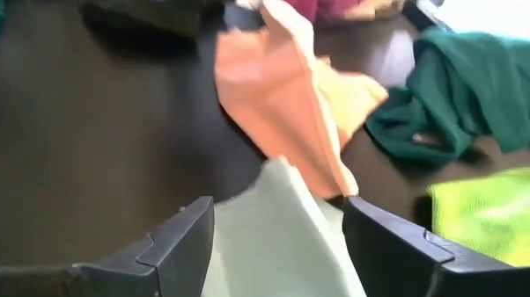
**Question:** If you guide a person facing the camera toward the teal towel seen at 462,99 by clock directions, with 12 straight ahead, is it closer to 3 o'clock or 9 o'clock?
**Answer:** 9 o'clock

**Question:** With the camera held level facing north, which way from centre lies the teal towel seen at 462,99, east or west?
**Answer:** East

